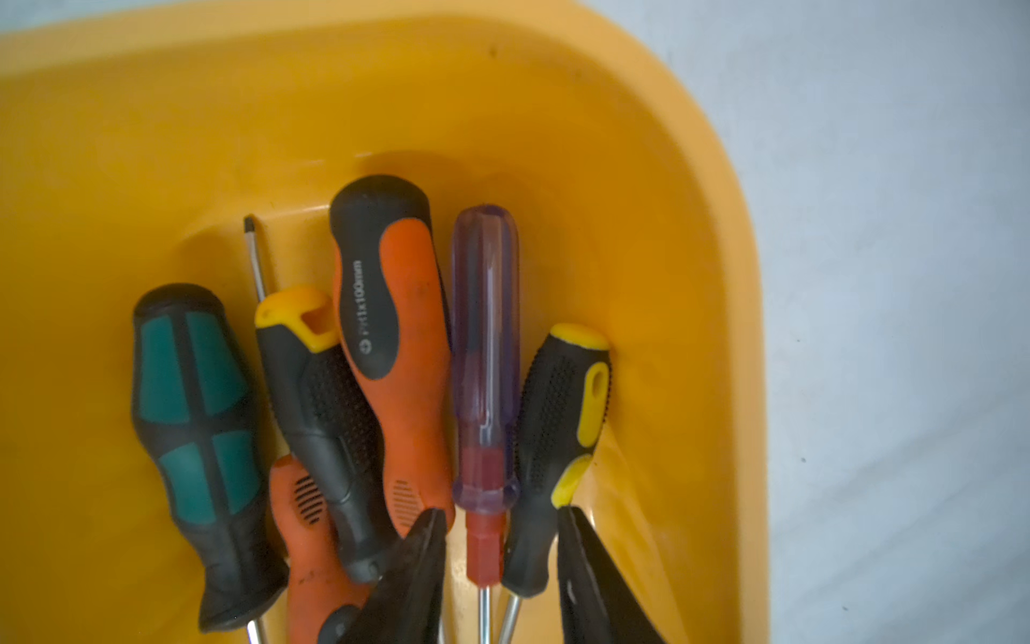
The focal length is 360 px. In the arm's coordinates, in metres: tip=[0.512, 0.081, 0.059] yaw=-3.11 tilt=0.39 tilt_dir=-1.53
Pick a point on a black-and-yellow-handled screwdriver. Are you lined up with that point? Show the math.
Black-and-yellow-handled screwdriver: pixel (557, 424)
Going straight down, the gripper lands at: (504, 511)
Offset right in the image ≈ 0.015 m
Offset up in the image ≈ 0.024 m
Image right, in the arm's axes = (cos(yaw), sin(yaw)) = (cos(-3.11), sin(-3.11)) = (-1.000, -0.032)
Image up, in the arm's axes = (-sin(yaw), cos(yaw)) = (0.032, -1.000)
Move = offset right × image right + offset up × image up = 0.015 × (-1.000, -0.032) + 0.024 × (0.032, -1.000) = (-0.014, -0.024) m
New position = tip + move = (0.512, 0.081) + (-0.014, -0.024) = (0.498, 0.057) m
Length of the move = √((-0.014)² + (-0.024)²) = 0.028 m
Lined up (within 0.02 m)? 0.028 ≥ 0.02, so no
